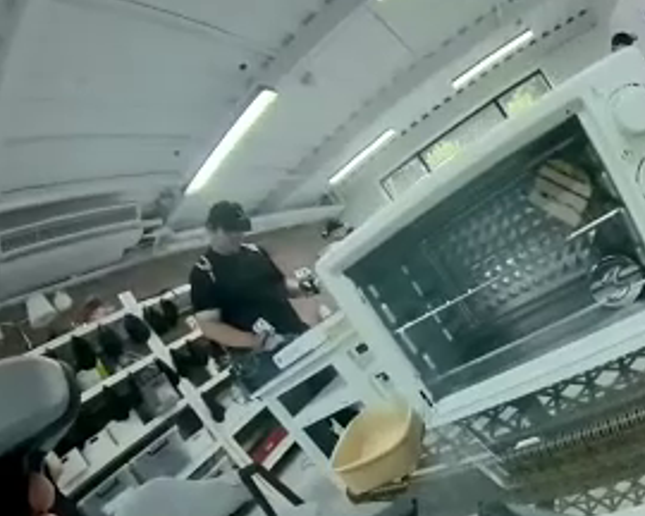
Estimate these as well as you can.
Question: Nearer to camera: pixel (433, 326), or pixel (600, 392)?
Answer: Pixel (600, 392)

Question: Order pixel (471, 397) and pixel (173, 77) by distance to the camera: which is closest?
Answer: Pixel (471, 397)

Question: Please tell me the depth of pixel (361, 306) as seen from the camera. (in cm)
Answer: Approximately 44.8 centimeters

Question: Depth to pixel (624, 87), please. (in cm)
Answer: Approximately 22.8 centimeters

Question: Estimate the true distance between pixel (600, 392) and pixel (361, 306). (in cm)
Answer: Approximately 29.6 centimeters

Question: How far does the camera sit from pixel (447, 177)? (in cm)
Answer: Approximately 34.6 centimeters

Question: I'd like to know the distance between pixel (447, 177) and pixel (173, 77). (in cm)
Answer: Approximately 286.4 centimeters

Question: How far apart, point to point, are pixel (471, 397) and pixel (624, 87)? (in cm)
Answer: Approximately 37.2 centimeters

